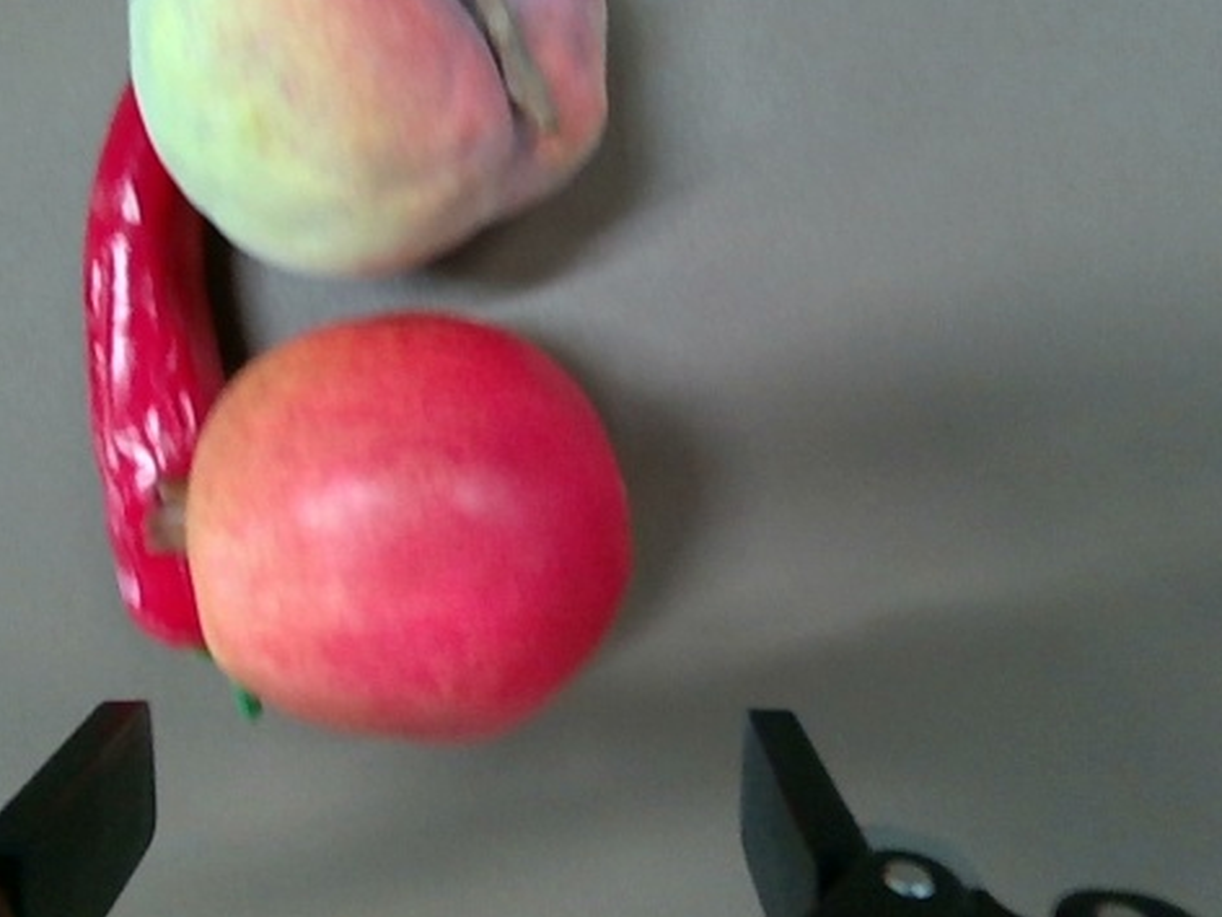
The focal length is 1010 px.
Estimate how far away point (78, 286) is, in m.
0.227
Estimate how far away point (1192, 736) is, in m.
0.195
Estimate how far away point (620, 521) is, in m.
0.163
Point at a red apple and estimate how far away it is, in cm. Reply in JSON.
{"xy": [410, 524], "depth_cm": 14.5}
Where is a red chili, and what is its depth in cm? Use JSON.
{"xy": [143, 387], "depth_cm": 19.8}
